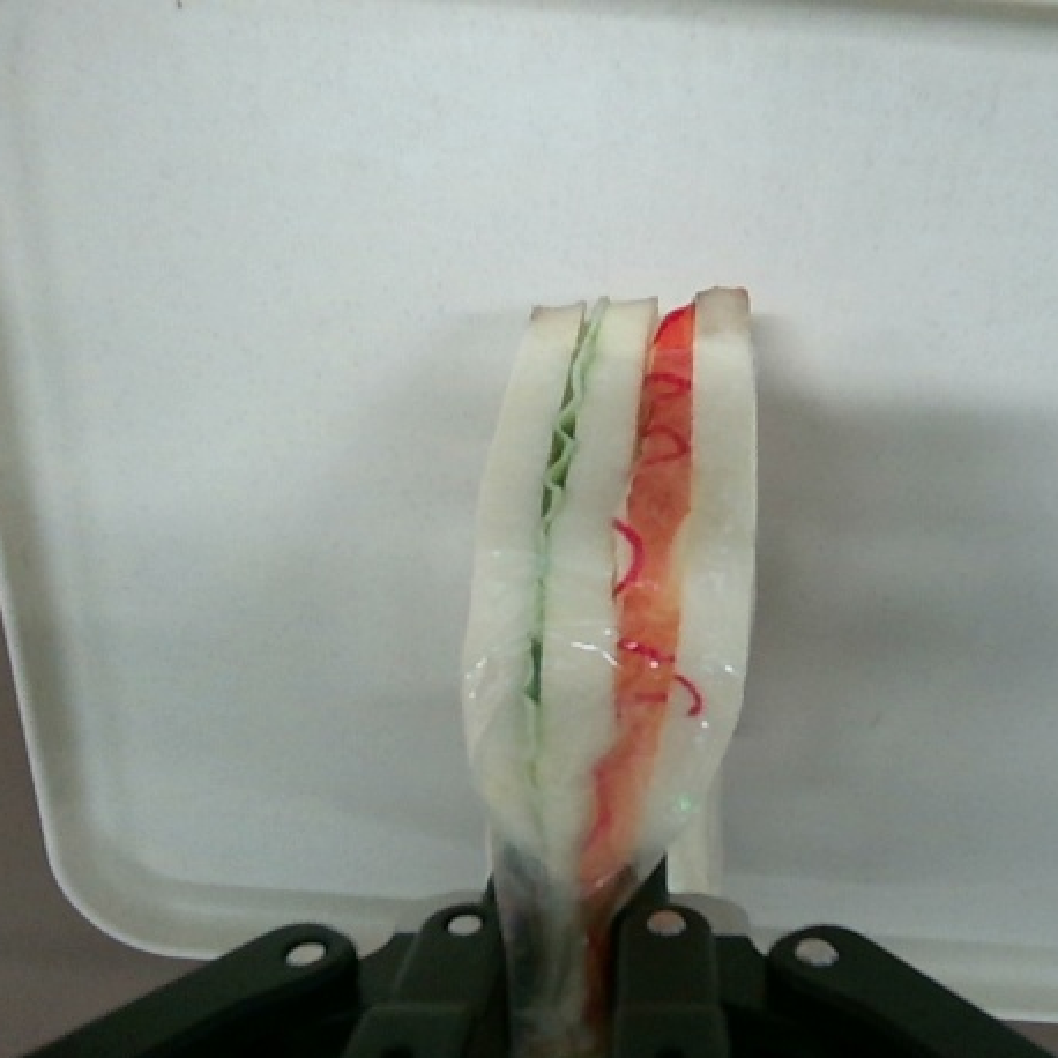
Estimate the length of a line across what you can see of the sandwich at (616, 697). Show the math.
Real span: about 4.2 cm
Endpoints: (461, 681), (739, 710)
Span in the image = sqrt((739 - 461)^2 + (710 - 681)^2) = 280 px
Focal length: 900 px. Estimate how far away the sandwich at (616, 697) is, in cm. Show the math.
Depth = focal length * real span / span in the image = 900 * 4.2 / 280 = 13.5 cm
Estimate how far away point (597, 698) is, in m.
0.131
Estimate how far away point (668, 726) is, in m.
0.131
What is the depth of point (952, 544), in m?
0.229
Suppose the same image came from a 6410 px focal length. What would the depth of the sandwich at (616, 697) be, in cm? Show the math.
Depth = focal length * real span / span in the image = 6410 * 4.2 / 280 = 96.2 cm
